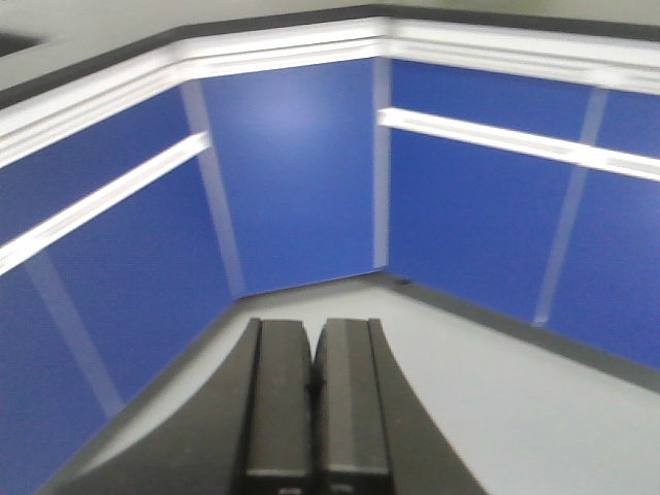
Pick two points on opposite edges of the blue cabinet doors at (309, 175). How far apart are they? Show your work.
Physical span ≈ 33.7 cm
Edges: (223, 187), (374, 167)
Span in pixels = √((374 − 223)² + (187 − 167)²) = 152 px
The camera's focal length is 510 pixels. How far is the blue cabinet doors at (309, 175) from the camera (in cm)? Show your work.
Depth = focal length × physical span / span in pixels = 510 × 33.7 / 152 = 113.1 cm
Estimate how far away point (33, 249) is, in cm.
78.8
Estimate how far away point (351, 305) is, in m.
1.278
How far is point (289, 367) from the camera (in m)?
0.100
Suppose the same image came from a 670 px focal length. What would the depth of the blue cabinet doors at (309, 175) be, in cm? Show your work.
Depth = focal length × physical span / span in pixels = 670 × 33.7 / 152 = 148.5 cm
